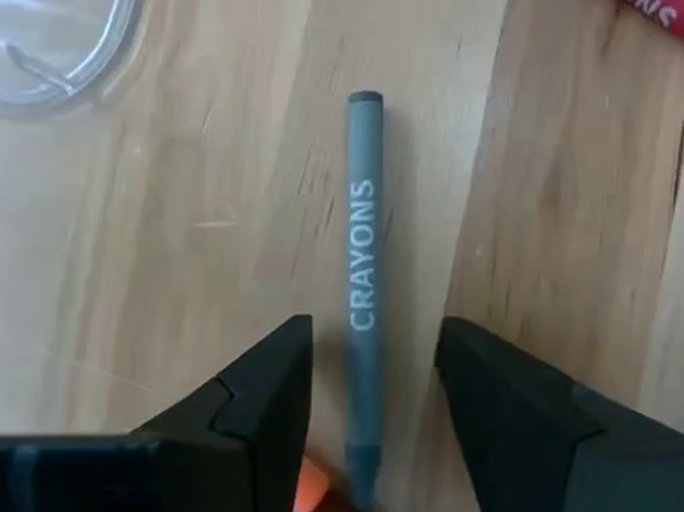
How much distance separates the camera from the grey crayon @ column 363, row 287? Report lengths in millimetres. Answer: Around 98 mm.
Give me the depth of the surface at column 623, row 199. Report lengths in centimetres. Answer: Maybe 9.8 cm.
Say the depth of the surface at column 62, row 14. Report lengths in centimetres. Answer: The camera is 10.8 cm from the surface at column 62, row 14.
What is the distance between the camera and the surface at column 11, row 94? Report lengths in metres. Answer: Around 0.109 m.
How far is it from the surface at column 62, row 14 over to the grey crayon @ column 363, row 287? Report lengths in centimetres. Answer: My estimate is 8.9 cm.
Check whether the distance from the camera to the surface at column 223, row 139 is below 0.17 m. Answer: yes
